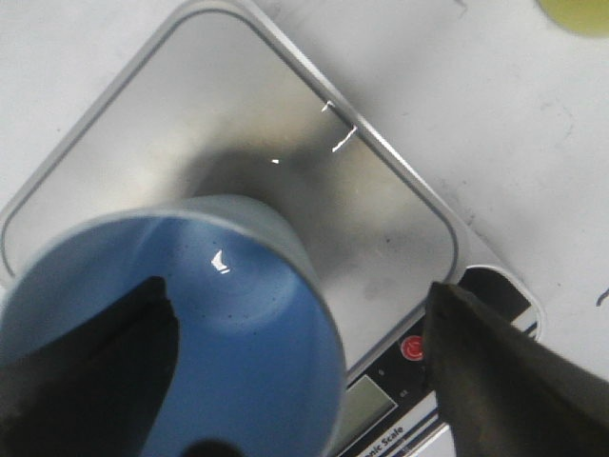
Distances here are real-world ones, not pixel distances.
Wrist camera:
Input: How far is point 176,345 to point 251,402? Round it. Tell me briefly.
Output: Straight line: 4 centimeters.
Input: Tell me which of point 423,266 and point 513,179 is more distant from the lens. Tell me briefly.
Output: Point 513,179 is further.
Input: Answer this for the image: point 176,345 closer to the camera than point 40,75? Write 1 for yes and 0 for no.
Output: 1
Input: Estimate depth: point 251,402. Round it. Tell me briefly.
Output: 14 centimeters, roughly.
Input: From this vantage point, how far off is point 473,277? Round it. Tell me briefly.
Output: Somewhere near 20 centimeters.
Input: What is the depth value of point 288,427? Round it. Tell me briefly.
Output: Point 288,427 sits about 12 centimeters away.
